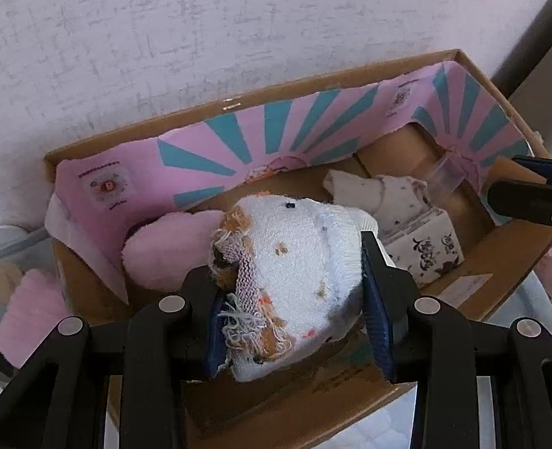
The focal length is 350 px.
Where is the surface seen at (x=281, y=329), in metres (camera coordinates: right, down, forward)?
(0.001, 0.030, 0.095)

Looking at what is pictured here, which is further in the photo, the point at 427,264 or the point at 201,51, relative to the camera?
the point at 427,264

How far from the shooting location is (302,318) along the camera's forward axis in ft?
0.321

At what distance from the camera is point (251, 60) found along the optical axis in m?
0.198

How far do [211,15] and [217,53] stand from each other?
27mm

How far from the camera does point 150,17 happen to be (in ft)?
0.451

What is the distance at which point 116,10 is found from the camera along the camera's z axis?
12.5cm

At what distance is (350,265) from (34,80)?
0.550 feet

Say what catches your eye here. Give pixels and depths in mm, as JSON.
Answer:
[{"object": "rolled white sock", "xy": [289, 264], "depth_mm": 100}]

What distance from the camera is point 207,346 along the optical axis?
76 millimetres

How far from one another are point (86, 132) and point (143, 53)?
0.207 feet

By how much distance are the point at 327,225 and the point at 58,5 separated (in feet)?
0.473

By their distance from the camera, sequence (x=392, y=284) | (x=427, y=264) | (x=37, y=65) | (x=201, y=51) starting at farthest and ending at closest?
(x=427, y=264)
(x=201, y=51)
(x=37, y=65)
(x=392, y=284)

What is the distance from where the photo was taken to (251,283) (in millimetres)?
96

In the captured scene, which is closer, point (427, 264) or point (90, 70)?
point (90, 70)

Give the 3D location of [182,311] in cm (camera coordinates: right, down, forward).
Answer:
(-2.3, 2.2, 8.2)

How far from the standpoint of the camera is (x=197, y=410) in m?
0.209

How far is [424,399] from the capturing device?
5.8cm
